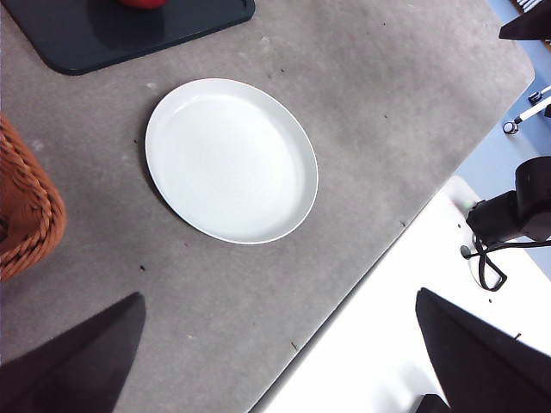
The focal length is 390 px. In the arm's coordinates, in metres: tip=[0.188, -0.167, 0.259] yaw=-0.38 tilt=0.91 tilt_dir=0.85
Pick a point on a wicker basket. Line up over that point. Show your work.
Wicker basket: pixel (33, 219)
Going straight down, the gripper lands at: (167, 369)
Offset right in the picture ≈ -0.110 m
Offset up in the picture ≈ 0.085 m
Picture right, in the arm's axes = (cos(yaw), sin(yaw)) = (cos(-0.38), sin(-0.38)) = (0.929, -0.371)
Picture up, in the arm's axes = (-sin(yaw), cos(yaw)) = (0.371, 0.929)
Move = offset right × picture right + offset up × picture up = -0.110 × (0.929, -0.371) + 0.085 × (0.371, 0.929) = (-0.071, 0.120) m
Target = tip + move = (0.188, -0.167) + (-0.071, 0.120) = (0.117, -0.047) m
Length of the move = √((-0.071)² + 0.120²) = 0.139 m
Already lined up (within 0.02 m)? 0.139 ≥ 0.02, so no
